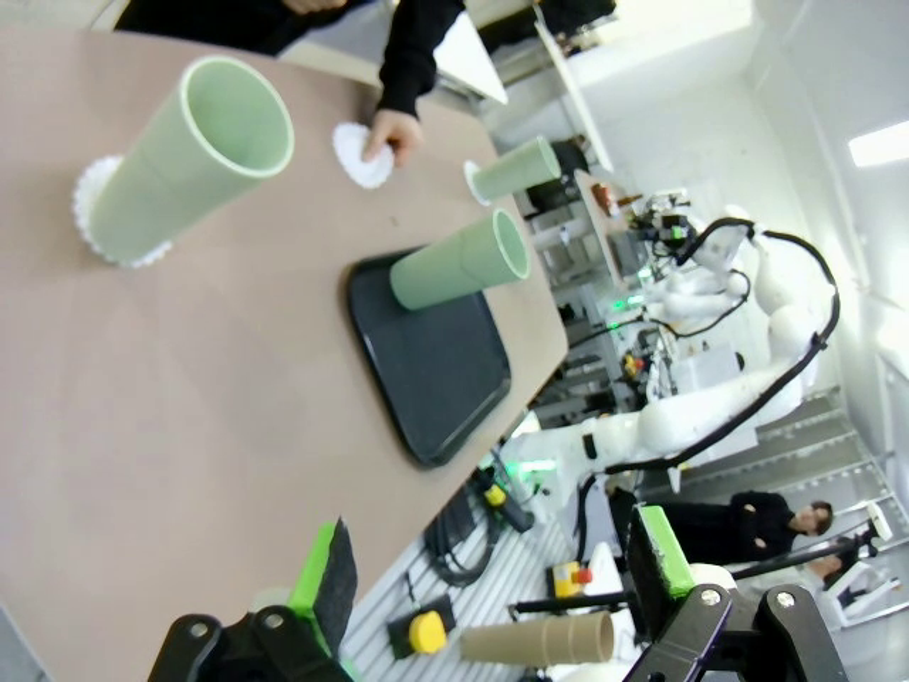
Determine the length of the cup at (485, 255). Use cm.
about 17.3 centimeters
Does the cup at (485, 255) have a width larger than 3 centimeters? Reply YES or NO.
YES
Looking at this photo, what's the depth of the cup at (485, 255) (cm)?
about 56.3 centimeters
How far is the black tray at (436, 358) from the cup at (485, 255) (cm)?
about 18.4 centimeters
